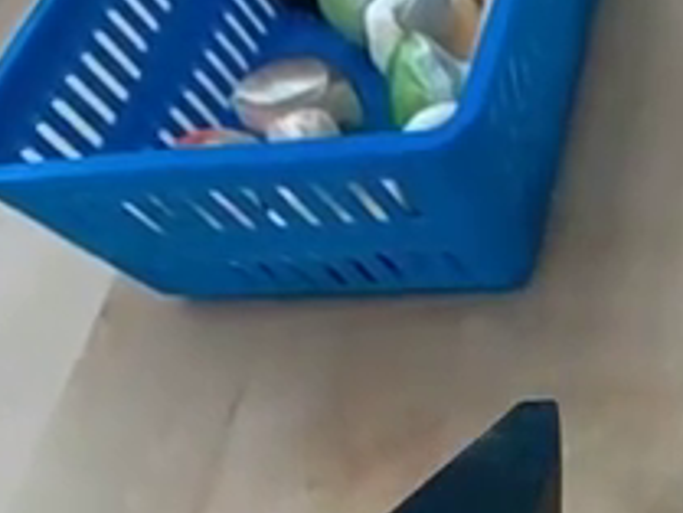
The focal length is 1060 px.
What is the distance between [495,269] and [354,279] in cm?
3.1

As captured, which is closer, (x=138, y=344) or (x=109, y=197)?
(x=109, y=197)

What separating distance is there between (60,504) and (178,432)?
27mm

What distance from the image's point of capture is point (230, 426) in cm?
22.4

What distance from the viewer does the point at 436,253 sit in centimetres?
20.1

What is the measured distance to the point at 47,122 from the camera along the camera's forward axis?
0.778 feet

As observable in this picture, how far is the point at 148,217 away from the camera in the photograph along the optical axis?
0.21m

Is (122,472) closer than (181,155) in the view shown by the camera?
No

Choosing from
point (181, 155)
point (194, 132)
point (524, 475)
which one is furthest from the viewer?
point (194, 132)

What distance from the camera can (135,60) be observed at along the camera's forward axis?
0.26 metres

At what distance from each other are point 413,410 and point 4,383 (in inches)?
4.18

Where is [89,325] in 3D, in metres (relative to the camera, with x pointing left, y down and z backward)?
(0.056, 0.016, -0.262)

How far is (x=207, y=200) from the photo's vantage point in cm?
19.7

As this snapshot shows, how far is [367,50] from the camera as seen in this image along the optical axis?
10.63 inches

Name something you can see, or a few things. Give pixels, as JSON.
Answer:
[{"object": "blue basket", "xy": [302, 44]}]

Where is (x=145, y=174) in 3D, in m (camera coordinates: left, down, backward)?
(0.032, -0.014, -0.191)

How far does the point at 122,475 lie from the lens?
0.23 metres

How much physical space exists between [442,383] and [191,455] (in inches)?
2.14
